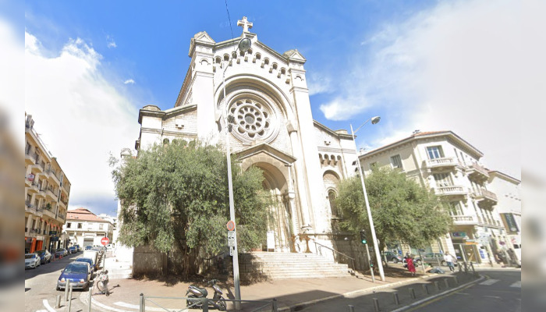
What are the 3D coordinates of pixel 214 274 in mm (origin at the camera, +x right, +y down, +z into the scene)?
(-3261, 6631, 15227)

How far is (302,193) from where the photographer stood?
2234 centimetres

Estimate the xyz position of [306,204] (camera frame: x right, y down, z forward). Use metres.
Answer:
(2.67, 3.92, 21.83)

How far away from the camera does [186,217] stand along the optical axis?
1362 cm

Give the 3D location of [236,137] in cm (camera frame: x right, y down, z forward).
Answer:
(-294, -149, 2198)

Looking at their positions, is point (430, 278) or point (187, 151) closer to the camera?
point (187, 151)

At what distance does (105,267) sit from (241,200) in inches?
352

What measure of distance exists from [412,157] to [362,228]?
19.4 m

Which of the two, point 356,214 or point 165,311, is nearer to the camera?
point 165,311

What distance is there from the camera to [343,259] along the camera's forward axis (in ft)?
69.4

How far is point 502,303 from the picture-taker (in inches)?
396

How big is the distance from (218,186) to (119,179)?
5.48m

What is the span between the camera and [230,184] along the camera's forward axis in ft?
36.6

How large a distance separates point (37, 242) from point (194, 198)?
1317 inches

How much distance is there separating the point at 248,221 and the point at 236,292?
4879mm

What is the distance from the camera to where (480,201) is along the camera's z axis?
1291 inches

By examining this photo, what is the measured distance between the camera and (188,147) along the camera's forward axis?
15.1 meters

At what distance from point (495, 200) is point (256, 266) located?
3473cm

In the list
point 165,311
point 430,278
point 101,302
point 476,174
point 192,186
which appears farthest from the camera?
point 476,174

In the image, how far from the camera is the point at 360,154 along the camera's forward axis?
41406 millimetres

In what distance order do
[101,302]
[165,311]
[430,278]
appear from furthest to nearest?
[430,278]
[101,302]
[165,311]

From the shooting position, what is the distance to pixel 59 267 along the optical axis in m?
23.6
